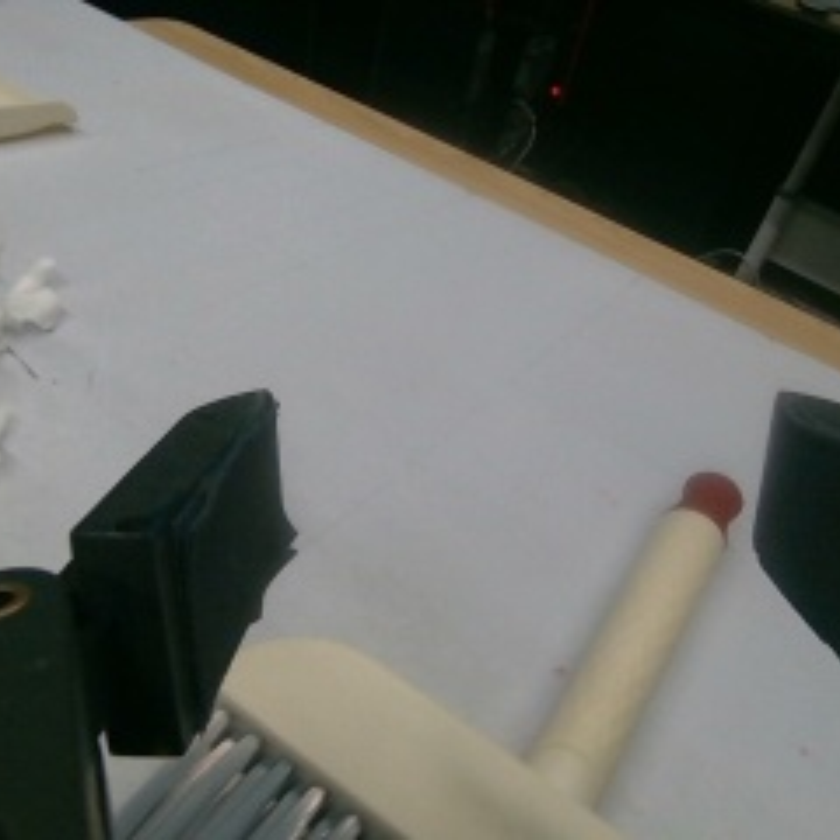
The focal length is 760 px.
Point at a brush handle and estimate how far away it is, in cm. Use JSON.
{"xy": [579, 747], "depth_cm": 20.1}
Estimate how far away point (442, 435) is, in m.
0.292
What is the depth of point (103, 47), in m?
0.529
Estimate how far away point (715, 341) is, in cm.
39.6
